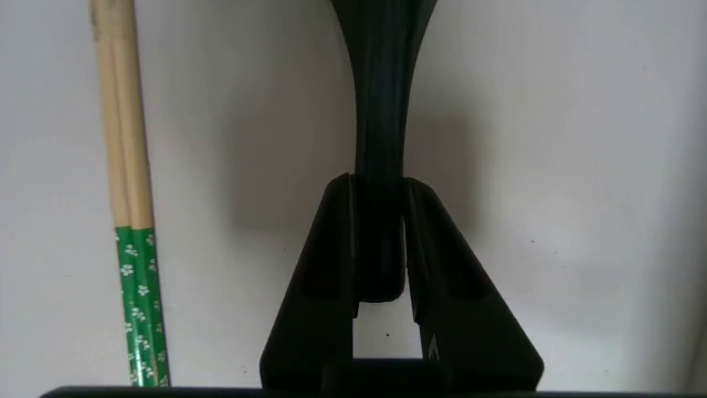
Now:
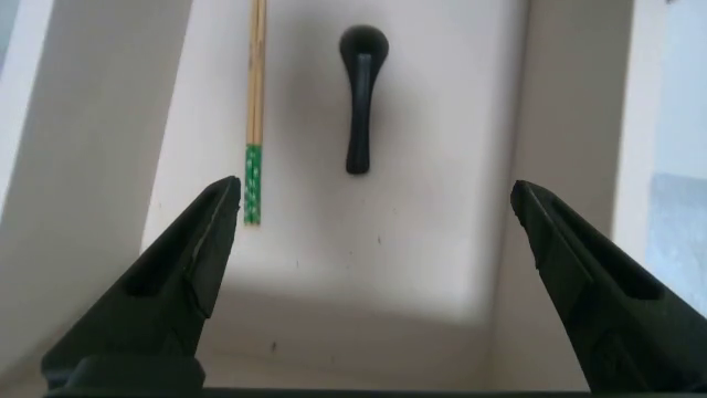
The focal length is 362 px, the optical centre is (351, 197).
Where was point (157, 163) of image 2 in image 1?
out of view
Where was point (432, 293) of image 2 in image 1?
out of view
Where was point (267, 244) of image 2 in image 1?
out of view
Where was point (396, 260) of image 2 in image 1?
out of view
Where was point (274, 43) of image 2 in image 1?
out of view
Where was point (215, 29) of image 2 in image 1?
out of view
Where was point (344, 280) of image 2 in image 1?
out of view
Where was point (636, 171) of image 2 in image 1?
out of view
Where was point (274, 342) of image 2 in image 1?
out of view
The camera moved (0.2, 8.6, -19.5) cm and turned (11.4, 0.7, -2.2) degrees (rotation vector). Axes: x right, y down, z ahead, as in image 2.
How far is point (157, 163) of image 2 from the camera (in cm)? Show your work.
Same point in image 1: out of view, so can't triangulate
Estimated depth ≈ 33.2 cm
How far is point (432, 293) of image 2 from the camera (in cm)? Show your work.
Same point in image 1: out of view, so can't triangulate
Estimated depth ≈ 32.5 cm
